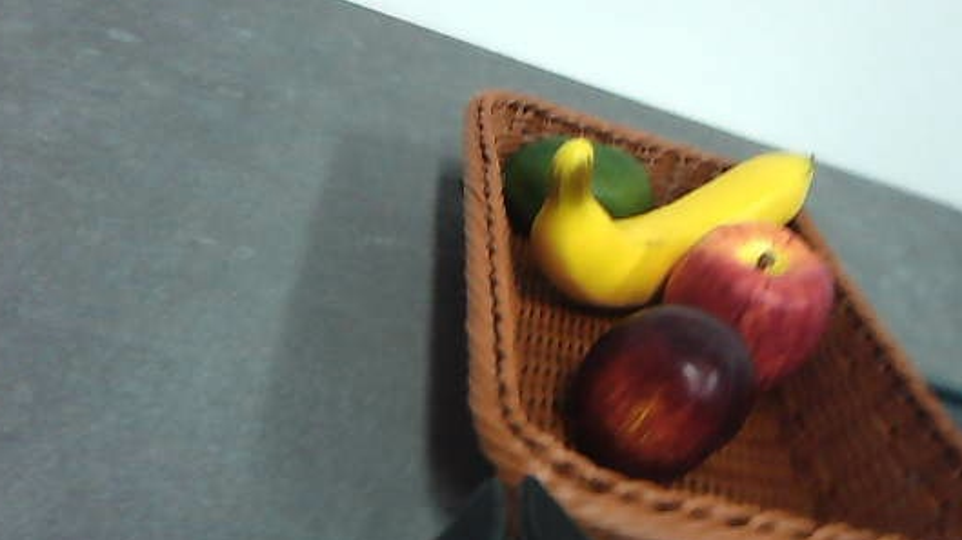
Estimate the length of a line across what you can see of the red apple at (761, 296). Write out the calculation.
Physical size ≈ 6.7 cm
Edge pixels: (700, 243), (817, 345)
Size in the image = sqrt((817 - 700)^2 + (345 - 243)^2) = 155 px
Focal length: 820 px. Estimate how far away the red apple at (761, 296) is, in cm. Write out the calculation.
Depth = focal length * physical size / size in the image = 820 * 6.7 / 155 = 35.4 cm
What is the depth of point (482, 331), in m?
0.266
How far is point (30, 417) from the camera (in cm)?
25.3
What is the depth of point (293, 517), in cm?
25.7
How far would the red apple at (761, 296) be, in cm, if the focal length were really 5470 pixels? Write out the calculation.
Depth = focal length * physical size / size in the image = 5470 * 6.7 / 155 = 236.4 cm
